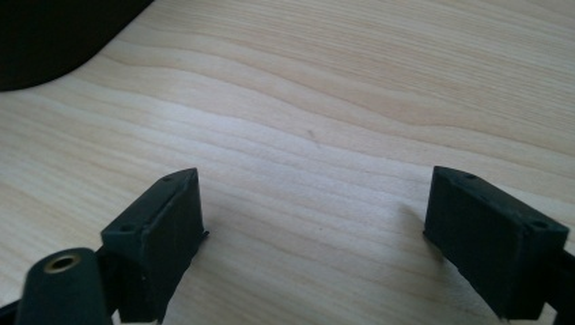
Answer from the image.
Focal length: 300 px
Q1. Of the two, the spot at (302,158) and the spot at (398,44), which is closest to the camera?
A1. spot at (302,158)

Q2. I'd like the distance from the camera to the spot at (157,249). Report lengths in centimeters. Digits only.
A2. 6.2

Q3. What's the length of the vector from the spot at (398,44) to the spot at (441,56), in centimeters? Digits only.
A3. 2.1

